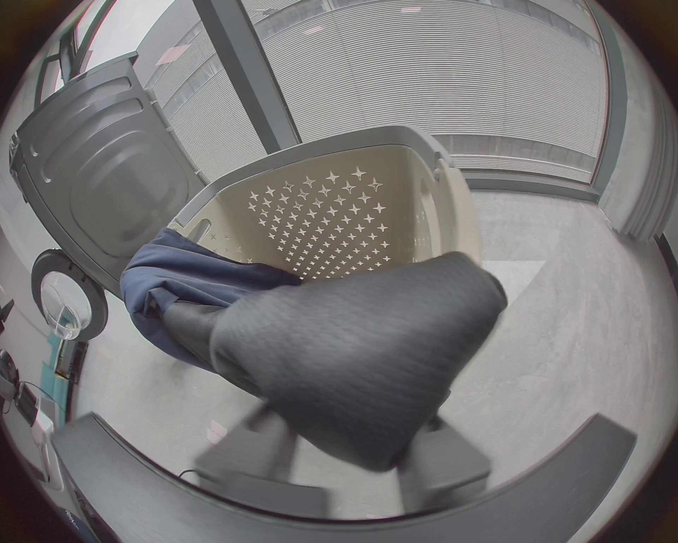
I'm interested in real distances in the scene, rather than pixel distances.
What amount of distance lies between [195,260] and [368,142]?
0.30 metres

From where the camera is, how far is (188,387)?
1.375 ft

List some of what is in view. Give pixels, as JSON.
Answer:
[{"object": "black garment", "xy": [360, 354]}]

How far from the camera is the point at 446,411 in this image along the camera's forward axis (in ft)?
0.84

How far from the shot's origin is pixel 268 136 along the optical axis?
53.1 centimetres

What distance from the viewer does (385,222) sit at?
11.35 inches

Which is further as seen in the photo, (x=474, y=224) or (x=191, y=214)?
(x=191, y=214)

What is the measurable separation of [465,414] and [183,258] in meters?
0.55

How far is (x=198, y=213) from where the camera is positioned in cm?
27.7

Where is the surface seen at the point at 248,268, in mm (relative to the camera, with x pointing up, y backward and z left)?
(6, -358, 189)

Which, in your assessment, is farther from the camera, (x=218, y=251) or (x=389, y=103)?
(x=389, y=103)

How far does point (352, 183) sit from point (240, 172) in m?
0.20

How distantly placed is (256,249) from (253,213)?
0.09 m

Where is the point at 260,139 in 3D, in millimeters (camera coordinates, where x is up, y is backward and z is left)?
(473, -541, 285)

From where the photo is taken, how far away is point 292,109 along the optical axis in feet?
1.85

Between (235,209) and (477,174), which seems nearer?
(235,209)

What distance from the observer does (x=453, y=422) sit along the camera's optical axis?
0.779 ft

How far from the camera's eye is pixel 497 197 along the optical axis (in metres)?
0.54
